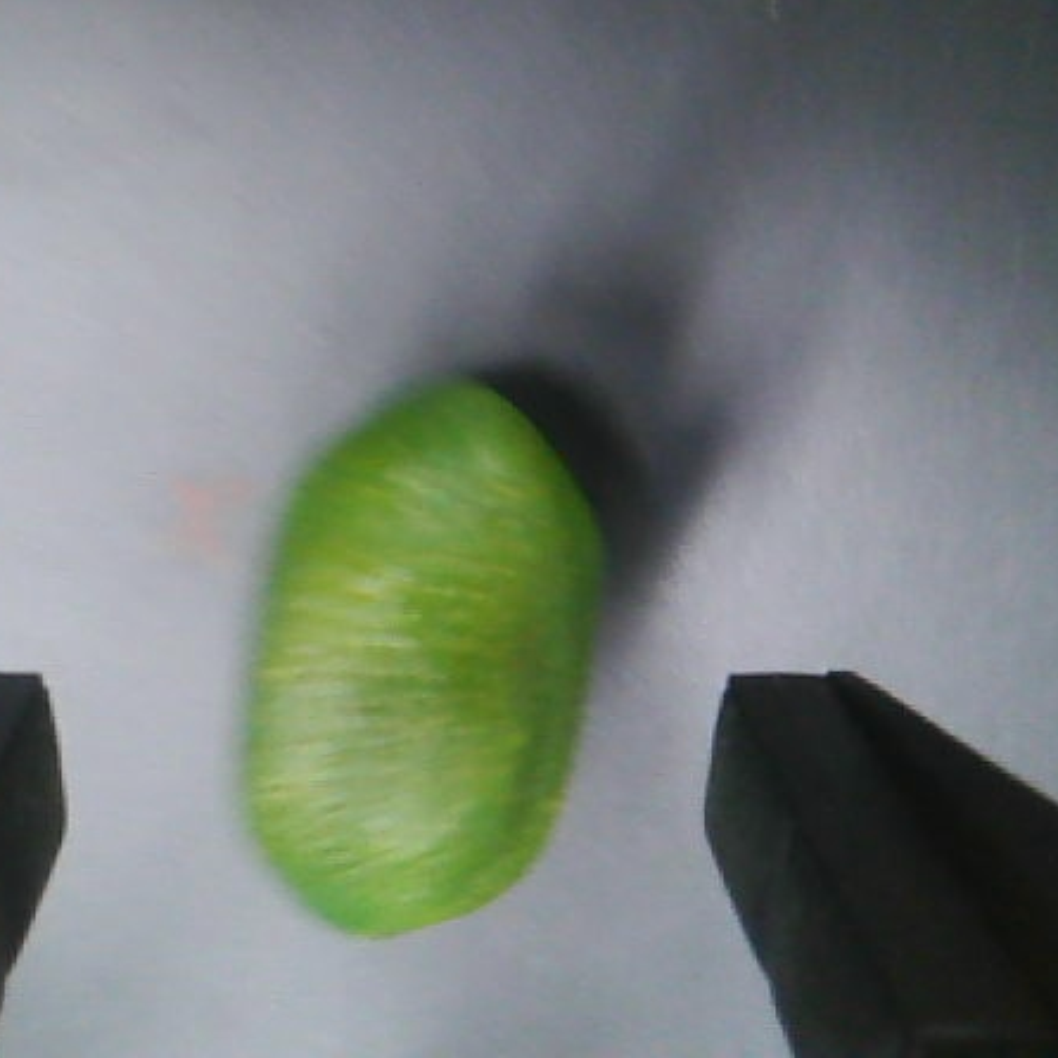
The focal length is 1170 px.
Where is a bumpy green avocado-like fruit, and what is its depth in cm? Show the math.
Pixel: (435, 584)
Edges: (381, 935), (464, 381)
Span in the image = √((464 − 381)² + (935 − 381)²) = 560 px
Actual span ≈ 7.4 cm
Depth = focal length × actual span ÷ span in the image = 1170 × 7.4 ÷ 560 = 15.5 cm
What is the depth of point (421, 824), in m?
0.144
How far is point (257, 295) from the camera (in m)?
0.179
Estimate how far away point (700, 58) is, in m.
0.169
